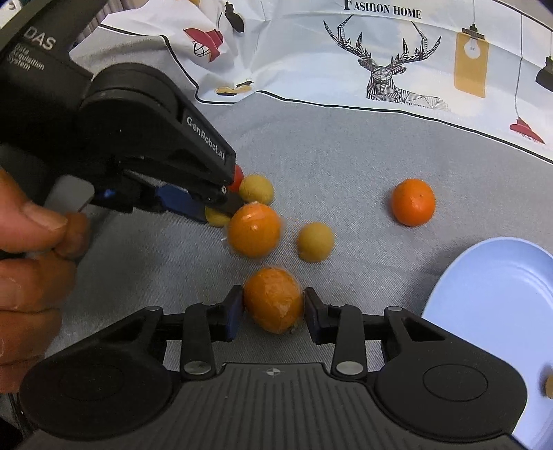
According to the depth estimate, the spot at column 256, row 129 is two hundred eighty-seven millimetres from the camera.
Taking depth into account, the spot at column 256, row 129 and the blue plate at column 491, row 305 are two hundred ninety-six millimetres apart.
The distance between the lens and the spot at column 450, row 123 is two hundred sixty millimetres.
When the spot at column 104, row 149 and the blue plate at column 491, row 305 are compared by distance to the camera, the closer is the spot at column 104, row 149.
